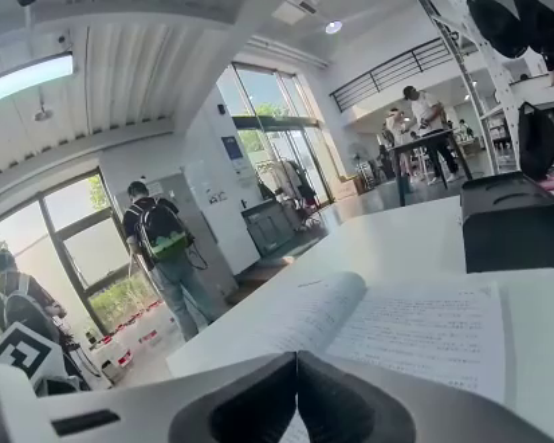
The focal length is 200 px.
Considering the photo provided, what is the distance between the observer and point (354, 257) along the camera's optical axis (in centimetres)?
42.6

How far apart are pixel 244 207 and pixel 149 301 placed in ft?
6.715

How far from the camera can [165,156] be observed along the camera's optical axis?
2742 millimetres

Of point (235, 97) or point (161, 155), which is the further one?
point (235, 97)

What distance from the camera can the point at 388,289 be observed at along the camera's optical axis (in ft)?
0.815

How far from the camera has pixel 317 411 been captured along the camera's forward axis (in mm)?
68

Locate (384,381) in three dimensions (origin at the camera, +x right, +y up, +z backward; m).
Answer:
(0.040, -0.060, -0.055)

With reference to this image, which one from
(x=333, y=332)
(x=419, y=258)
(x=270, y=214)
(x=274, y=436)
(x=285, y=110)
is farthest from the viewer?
(x=285, y=110)

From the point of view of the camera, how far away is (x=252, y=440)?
5.6 centimetres

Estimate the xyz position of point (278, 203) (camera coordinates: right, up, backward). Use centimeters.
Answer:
(2.1, 31.4, -352.7)

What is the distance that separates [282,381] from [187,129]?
354.3 centimetres

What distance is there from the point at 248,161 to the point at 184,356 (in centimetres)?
373.1

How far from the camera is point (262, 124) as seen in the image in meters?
4.458

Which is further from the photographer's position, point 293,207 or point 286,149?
point 286,149

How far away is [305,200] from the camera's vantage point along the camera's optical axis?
13.413 feet

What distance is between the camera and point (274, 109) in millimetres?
4823

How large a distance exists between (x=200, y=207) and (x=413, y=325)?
2973mm

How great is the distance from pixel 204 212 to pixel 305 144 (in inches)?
135.65

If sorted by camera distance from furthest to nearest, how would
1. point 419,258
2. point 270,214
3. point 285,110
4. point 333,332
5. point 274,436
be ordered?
point 285,110, point 270,214, point 419,258, point 333,332, point 274,436

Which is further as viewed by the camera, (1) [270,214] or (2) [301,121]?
(2) [301,121]

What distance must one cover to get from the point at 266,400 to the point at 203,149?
356.1 cm

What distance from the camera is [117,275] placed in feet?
7.948

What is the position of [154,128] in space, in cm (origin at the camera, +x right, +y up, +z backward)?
(-172.5, 135.5, -263.3)
